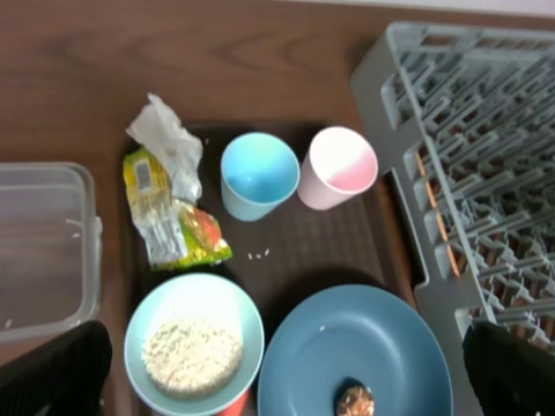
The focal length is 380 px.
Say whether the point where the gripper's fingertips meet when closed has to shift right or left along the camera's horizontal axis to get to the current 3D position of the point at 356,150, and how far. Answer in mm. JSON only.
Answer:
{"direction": "right", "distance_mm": 85}

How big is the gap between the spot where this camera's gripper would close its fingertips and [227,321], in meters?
0.287

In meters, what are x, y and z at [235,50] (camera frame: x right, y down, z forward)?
(-0.057, -0.215, 0.513)

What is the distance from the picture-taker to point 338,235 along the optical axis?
0.451 m

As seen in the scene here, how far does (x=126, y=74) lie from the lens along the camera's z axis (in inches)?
18.09

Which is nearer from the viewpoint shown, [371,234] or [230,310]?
[230,310]

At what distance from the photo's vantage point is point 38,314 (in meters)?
0.352

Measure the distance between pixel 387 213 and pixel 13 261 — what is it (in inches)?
16.27

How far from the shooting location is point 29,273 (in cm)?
36.2

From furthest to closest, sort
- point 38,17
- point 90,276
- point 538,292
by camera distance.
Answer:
point 538,292 → point 38,17 → point 90,276

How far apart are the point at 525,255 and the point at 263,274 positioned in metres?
0.366

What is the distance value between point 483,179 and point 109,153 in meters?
0.496

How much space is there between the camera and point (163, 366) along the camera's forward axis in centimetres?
34.5

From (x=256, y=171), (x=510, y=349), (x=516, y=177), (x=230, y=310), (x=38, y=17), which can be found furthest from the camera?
(x=516, y=177)

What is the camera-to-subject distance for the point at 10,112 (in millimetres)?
410

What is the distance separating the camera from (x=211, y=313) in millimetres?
369

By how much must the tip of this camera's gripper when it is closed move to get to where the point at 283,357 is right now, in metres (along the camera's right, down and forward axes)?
(0.004, 0.115, 0.278)

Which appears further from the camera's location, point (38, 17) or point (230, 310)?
point (38, 17)

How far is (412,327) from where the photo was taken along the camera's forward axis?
394 mm

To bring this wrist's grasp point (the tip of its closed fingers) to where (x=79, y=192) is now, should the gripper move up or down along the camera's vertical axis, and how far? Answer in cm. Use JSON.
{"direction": "up", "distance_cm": 4.7}

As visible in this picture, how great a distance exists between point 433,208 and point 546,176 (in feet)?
0.929

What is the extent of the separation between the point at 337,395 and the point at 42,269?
0.318 meters

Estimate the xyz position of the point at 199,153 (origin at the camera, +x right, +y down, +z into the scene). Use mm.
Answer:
(-86, -61, 421)

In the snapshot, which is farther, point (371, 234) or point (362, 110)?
point (362, 110)

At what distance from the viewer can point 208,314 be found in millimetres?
369

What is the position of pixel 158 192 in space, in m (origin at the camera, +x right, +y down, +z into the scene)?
(-0.116, -0.015, 0.374)

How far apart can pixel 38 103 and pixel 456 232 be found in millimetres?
476
